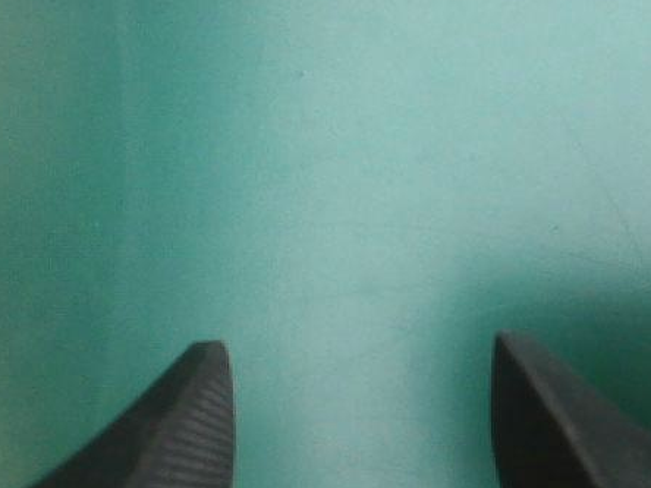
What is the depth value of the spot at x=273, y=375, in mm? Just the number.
309

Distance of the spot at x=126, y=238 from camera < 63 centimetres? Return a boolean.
true

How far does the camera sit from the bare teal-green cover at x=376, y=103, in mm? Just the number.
348

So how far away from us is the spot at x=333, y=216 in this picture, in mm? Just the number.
330

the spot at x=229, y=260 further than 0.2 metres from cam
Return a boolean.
true

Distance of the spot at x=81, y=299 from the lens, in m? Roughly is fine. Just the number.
0.30

